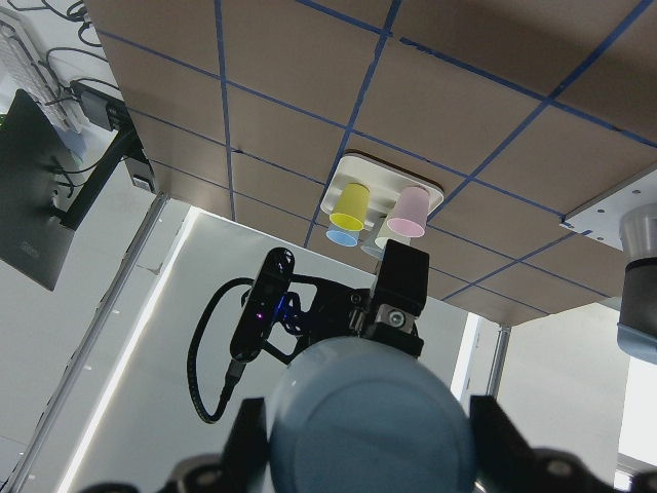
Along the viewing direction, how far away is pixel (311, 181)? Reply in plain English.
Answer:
In this image, the depth of pixel (311, 181) is roughly 1.086 metres.
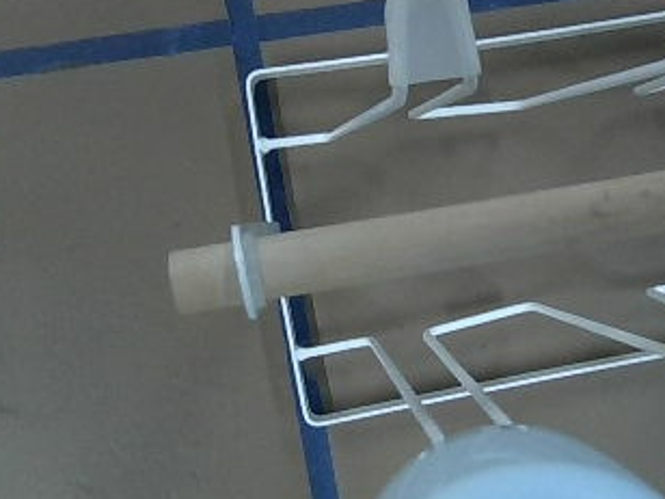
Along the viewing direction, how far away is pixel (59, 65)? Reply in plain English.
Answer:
In this image, the depth of pixel (59, 65) is roughly 0.381 metres.
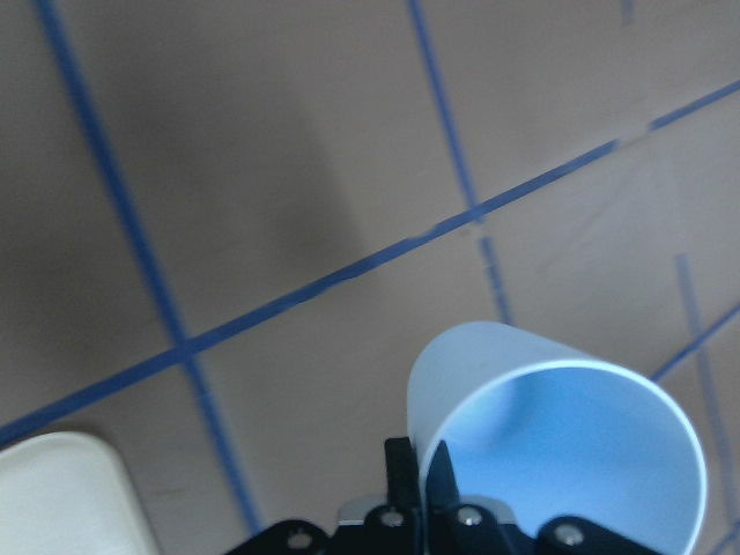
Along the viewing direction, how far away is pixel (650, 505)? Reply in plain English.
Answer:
In this image, the depth of pixel (650, 505) is roughly 0.155 metres.
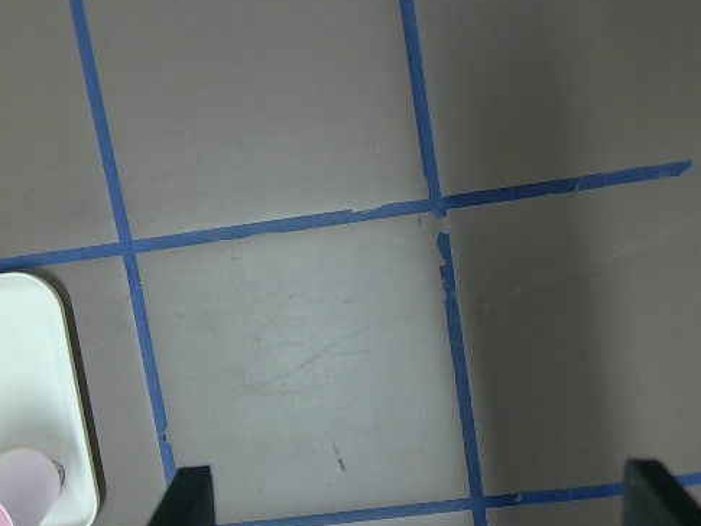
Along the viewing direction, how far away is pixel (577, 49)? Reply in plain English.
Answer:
In this image, the depth of pixel (577, 49) is roughly 0.468 metres.
